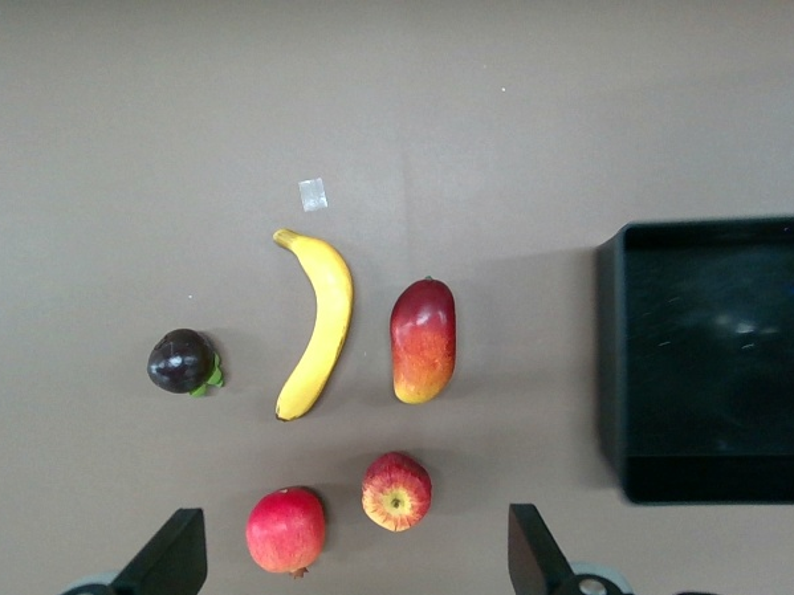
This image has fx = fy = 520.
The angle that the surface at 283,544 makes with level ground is 13 degrees.
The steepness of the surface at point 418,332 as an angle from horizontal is 9 degrees.
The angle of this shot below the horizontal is 87 degrees.
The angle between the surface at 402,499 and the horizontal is 5 degrees.
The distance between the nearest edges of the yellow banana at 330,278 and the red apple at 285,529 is 7.0 cm.
